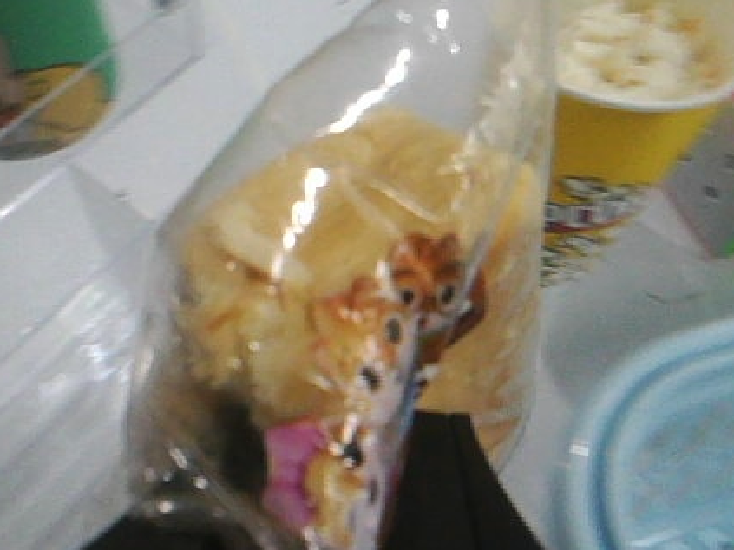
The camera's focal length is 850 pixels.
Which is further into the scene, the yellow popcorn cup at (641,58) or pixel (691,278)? pixel (691,278)
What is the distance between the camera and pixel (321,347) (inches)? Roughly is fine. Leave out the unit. 4
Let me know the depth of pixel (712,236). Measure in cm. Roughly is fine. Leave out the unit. 49
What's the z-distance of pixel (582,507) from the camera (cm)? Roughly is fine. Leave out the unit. 24
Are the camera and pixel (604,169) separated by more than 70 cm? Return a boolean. false
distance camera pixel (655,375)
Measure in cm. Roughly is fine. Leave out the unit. 26
